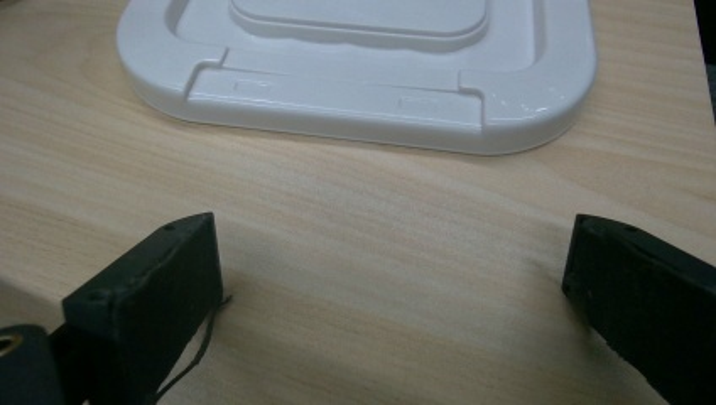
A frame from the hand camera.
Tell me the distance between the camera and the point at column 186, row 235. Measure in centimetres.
about 7.0 cm
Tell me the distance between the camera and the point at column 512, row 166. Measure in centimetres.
about 11.6 cm
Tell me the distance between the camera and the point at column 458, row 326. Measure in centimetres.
about 9.4 cm
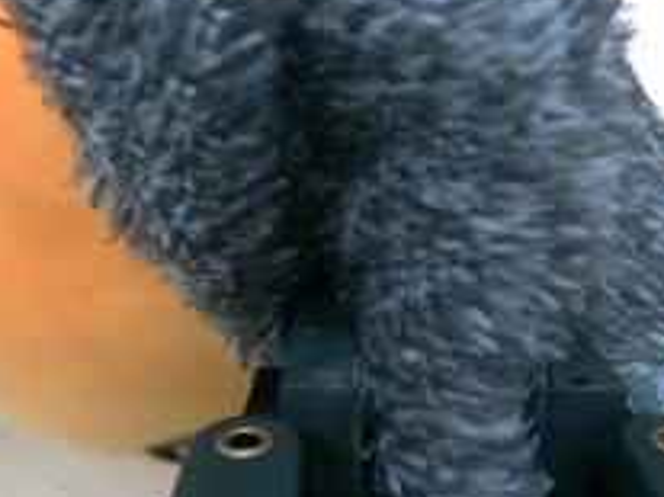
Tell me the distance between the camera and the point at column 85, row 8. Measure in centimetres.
about 7.1 cm
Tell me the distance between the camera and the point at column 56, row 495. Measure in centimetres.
about 16.6 cm
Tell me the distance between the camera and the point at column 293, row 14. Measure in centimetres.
about 7.0 cm
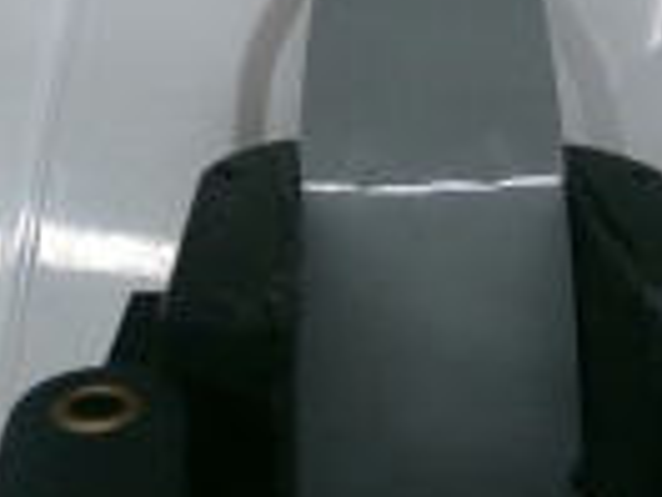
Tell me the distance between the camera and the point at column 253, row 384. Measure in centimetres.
about 7.7 cm
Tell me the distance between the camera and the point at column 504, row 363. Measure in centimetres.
about 9.4 cm
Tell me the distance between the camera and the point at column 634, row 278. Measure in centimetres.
about 8.3 cm
